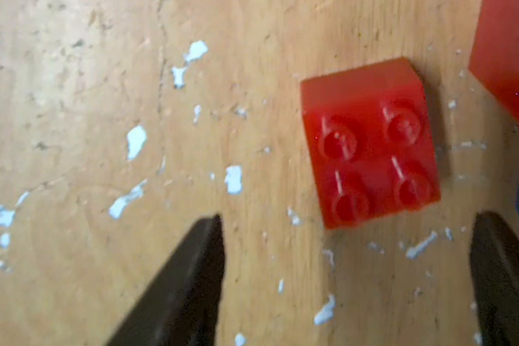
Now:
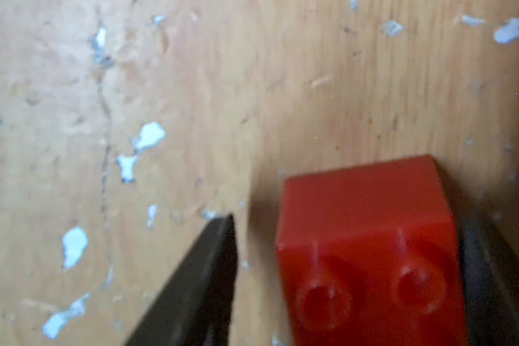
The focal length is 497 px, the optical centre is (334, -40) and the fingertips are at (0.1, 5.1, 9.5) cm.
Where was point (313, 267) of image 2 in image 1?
[327, 121]
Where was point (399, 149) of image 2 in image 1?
[380, 54]
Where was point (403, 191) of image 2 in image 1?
[386, 76]
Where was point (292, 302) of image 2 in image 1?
[314, 145]
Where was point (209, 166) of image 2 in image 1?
[240, 73]
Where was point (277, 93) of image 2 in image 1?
[291, 15]
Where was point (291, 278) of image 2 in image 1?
[313, 130]
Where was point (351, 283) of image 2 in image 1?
[355, 130]
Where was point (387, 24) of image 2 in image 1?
out of view
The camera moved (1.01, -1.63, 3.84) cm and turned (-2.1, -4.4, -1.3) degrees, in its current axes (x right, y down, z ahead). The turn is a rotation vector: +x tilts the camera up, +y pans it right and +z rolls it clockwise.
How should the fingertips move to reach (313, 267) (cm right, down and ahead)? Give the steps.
Match in image 1: (327, 121)
Lens distortion: small
Without the rotation = (327, 121) rotated by (2.1, 4.4, 1.3) degrees = (362, 102)
Disparity in y = 102 - 267 = -165 px
Pixels from centre = 102 - (-40) = 142 px
Depth = (focal length × move down - pixels from centre × move ahead) / disparity = (497 × (-1.63) - 142 × 3.84) / (-165) = (-810.11 - 545.28) / (-165) = -1355.39 / (-165) = 8.2 cm
Right of the camera ≈ -0.4 cm
Down from the camera ≈ 4.8 cm
Offset = (right, down, depth) - fingertips = (-0.4, 4.8, 8.2) - (0.1, 5.1, 9.5) = (-0.5, -0.3, -1.3) cm
Between the fingers? yes
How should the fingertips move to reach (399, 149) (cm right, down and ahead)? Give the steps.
Match in image 1: (380, 54)
Lens distortion: small
Without the rotation = (380, 54) rotated by (2.1, 4.4, 1.3) degrees = (416, 38)
Disparity in y = 38 - 149 = -111 px
Pixels from centre = 38 - (-40) = 78 px
Depth = (focal length × move down - pixels from centre × move ahead) / disparity = (497 × (-1.63) - 78 × 3.84) / (-111) = (-810.11 - 299.52) / (-111) = -1109.63 / (-111) = 10.0 cm
Right of the camera ≈ 1.3 cm
Down from the camera ≈ 3.5 cm
Offset = (right, down, depth) - fingertips = (1.3, 3.5, 10.0) - (0.1, 5.1, 9.5) = (1.2, -1.6, 0.5) cm
Between the fingers? maybe
